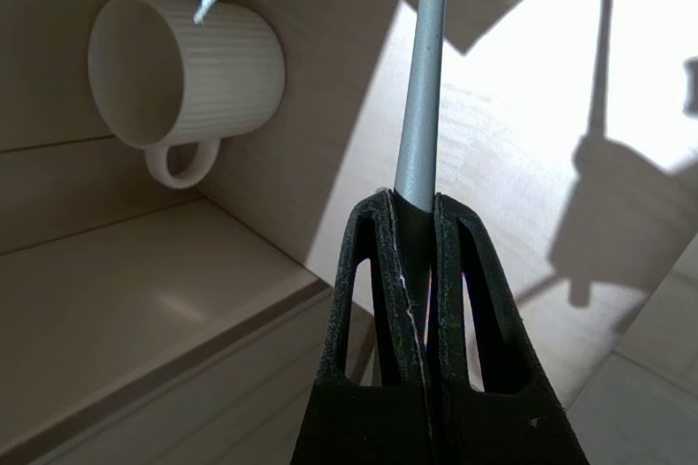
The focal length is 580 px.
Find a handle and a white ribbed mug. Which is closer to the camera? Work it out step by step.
Handle: pixel (190, 176), depth: about 40.7 cm
White ribbed mug: pixel (187, 79), depth: about 32.1 cm
Comparison: 32.1 < 40.7
Answer: white ribbed mug
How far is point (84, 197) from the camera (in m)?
0.39
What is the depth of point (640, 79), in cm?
29.0
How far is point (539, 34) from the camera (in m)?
0.31
